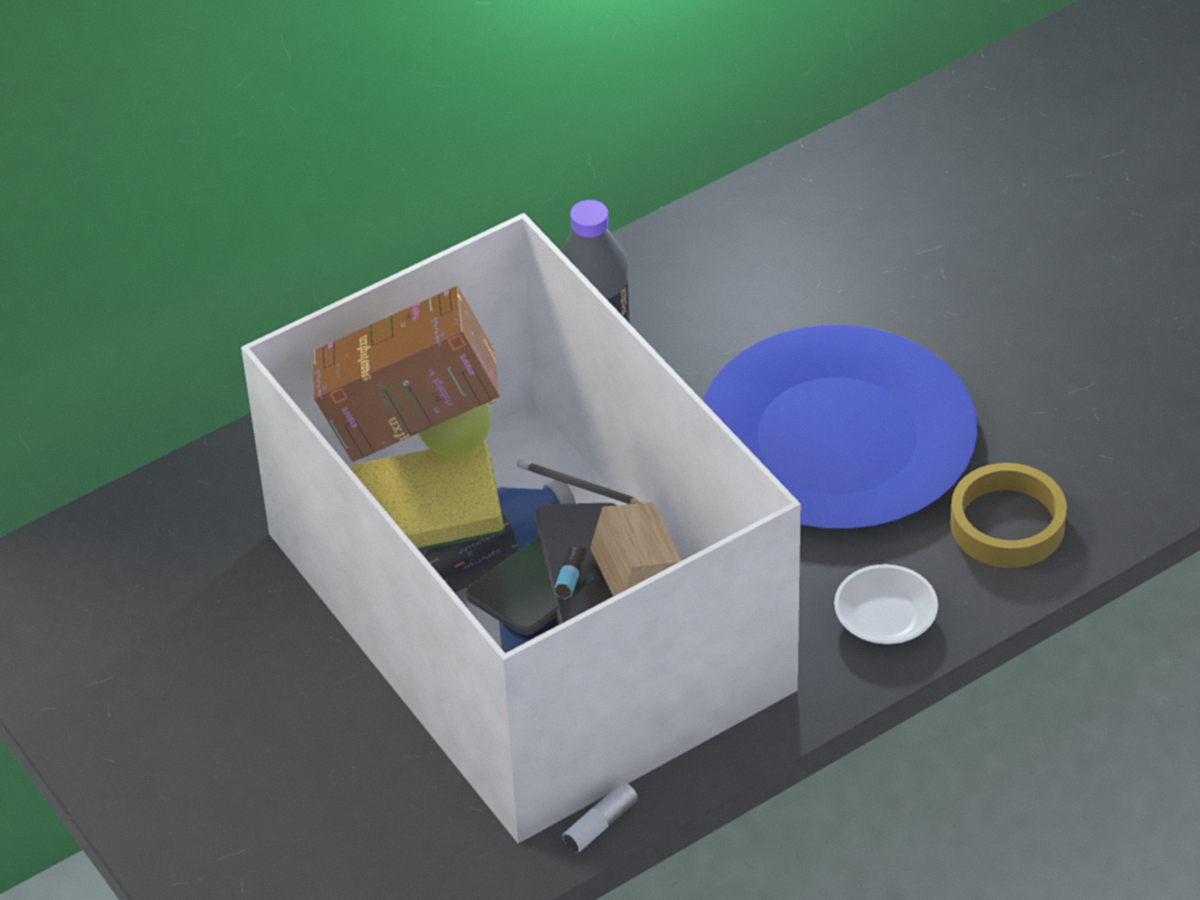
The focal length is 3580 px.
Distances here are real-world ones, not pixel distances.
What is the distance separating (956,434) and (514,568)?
0.421 metres

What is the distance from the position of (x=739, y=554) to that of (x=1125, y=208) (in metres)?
0.698

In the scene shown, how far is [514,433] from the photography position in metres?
3.002

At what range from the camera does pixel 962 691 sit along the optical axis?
358.9 centimetres

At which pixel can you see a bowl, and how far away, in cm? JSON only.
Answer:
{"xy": [886, 604], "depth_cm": 286.2}

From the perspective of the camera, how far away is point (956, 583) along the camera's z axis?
2880mm

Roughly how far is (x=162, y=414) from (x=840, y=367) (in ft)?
1.987

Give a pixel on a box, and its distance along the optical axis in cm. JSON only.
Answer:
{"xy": [404, 374], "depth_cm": 272.3}

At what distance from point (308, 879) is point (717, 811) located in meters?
0.315

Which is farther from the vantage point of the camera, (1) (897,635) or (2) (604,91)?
(2) (604,91)

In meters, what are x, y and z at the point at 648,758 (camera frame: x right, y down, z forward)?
(0.037, 0.237, 2.749)

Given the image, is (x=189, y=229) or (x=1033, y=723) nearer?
(x=189, y=229)

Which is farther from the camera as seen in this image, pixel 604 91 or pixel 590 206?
pixel 604 91

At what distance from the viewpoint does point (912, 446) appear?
297.7cm

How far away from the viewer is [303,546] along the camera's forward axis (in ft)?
9.412

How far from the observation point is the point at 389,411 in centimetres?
273.9

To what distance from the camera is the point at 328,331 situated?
9.241 ft

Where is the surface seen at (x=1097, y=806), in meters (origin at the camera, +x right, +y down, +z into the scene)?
(0.484, 0.347, 3.488)

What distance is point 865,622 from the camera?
9.351 ft
